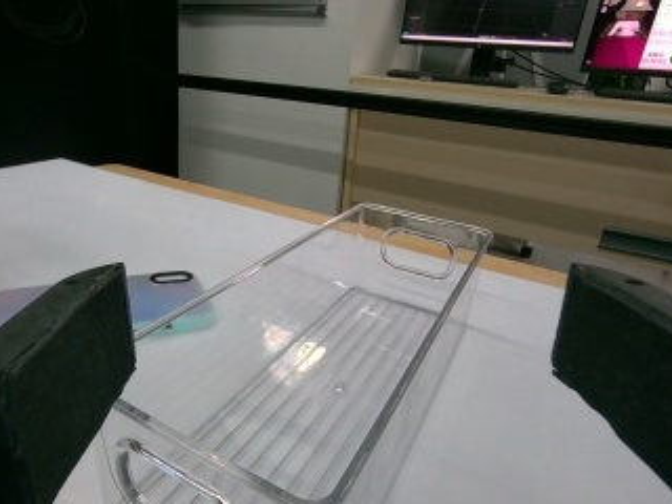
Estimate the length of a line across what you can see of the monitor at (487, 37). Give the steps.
Real size ≈ 57.2 cm
Edge pixels: (400, 37), (576, 37)
Size in pixels = 576 - 400 = 176 px
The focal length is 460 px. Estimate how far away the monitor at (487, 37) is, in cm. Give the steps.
Depth = focal length × real size / size in pixels = 460 × 57.2 / 176 = 149.5 cm
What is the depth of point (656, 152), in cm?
111.5
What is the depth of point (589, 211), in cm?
123.8
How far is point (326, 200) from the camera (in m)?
1.643
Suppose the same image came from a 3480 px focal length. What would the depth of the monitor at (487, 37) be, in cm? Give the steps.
Depth = focal length × real size / size in pixels = 3480 × 57.2 / 176 = 1131.0 cm
